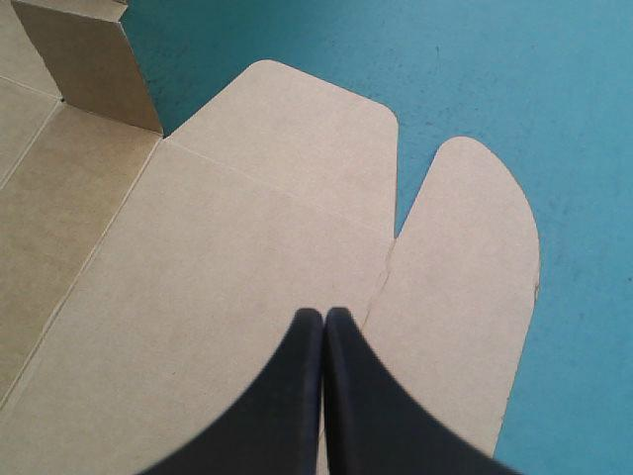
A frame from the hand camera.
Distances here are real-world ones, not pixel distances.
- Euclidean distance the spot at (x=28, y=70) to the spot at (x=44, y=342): 21 cm.
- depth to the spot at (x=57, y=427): 27 cm.
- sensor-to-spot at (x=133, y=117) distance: 34 cm.
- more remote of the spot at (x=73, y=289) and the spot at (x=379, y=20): The spot at (x=379, y=20).
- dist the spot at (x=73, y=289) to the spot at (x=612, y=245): 36 cm.
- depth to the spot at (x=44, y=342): 29 cm.
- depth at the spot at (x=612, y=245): 34 cm.
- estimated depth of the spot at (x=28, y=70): 37 cm.
